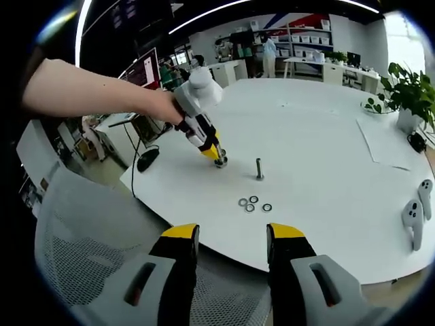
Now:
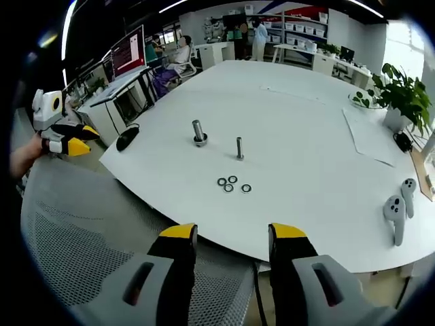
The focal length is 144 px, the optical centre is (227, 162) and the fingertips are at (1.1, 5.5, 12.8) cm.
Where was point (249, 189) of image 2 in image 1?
[270, 208]
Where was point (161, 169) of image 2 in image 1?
[183, 190]
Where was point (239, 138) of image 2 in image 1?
[259, 159]
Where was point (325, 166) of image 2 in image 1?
[343, 179]
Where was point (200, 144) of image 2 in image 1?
[220, 166]
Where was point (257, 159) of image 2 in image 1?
[277, 178]
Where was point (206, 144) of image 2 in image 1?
[227, 165]
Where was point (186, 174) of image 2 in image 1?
[208, 195]
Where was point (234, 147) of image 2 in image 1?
[253, 168]
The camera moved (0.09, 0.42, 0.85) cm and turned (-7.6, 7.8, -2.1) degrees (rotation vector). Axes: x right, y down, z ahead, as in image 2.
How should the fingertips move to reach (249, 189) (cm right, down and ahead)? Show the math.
In image 1: (270, 208)
Lens distortion: small
Corrected for the turn = (270, 208) rotated by (7.6, -7.8, 2.1) degrees = (247, 188)
Shift in x = 247 - 249 = -2 px, too small to triangulate
Depth ≈ 26.7 cm
Right of the camera = (x - centre x) · depth / focal length = (249 - 227) · 26.7 / 144 = 4.1 cm
Down from the camera = (y - centre y) · depth / focal length = (189 - 162) · 26.7 / 144 = 5.0 cm
Offset = (right, down, depth) - fingertips = (4.1, 5.0, 26.7) - (1.1, 5.5, 12.8) = (3.0, -0.5, 13.9) cm
Would closing now pinch that exact spot? no
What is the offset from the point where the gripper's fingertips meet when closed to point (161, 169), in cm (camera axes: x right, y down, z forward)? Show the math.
In image 1: (183, 190)
Lens distortion: small
Corrected for the turn = (183, 190) rotated by (7.6, -7.8, 2.1) degrees = (161, 169)
Shift in x = 161 - 161 = 0 px, too small to triangulate
Depth ≈ 32.4 cm
Right of the camera ≈ -16.1 cm
Down from the camera ≈ 1.8 cm
Offset = (right, down, depth) - fingertips = (-16.1, 1.8, 32.4) - (1.1, 5.5, 12.8) = (-17.2, -3.7, 19.6) cm
Would closing now pinch that exact spot? no
